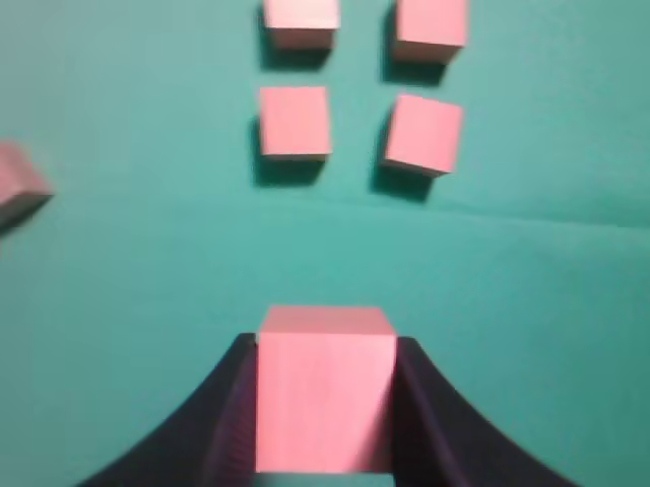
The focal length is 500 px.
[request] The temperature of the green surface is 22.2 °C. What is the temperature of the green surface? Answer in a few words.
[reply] 22.2 °C
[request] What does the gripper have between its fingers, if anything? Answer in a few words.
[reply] a pink cube
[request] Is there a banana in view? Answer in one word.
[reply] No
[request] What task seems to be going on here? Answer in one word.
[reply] Grasping
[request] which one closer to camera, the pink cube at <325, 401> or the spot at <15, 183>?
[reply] The pink cube.
